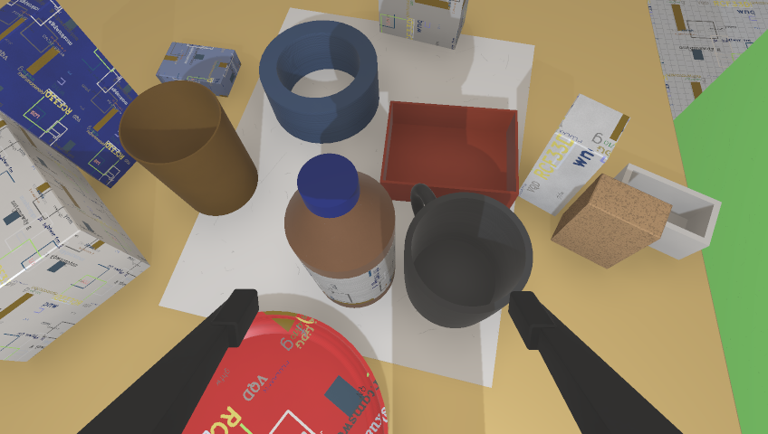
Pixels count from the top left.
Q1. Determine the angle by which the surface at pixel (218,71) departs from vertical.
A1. approximately 89 deg

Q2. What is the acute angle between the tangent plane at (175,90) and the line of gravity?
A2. approximately 1 deg

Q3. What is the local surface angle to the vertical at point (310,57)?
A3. approximately 0 deg

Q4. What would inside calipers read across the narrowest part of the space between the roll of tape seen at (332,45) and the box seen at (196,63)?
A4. approximately 4.6 centimetres

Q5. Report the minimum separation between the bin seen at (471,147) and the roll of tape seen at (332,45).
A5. approximately 1.8 centimetres

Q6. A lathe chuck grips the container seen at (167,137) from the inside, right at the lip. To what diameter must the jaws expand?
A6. approximately 7.1 centimetres

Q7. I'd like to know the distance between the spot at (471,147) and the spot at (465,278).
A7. approximately 12.6 centimetres

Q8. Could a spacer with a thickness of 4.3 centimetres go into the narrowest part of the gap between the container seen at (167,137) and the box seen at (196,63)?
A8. yep

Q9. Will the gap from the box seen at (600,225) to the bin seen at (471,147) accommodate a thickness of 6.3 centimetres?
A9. nope

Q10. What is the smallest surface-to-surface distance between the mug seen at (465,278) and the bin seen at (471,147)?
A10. approximately 1.1 centimetres

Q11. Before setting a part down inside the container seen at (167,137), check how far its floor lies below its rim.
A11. approximately 9.3 centimetres

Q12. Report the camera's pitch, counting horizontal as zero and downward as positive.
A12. approximately 67 deg

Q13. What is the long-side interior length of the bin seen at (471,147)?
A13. approximately 10.9 centimetres

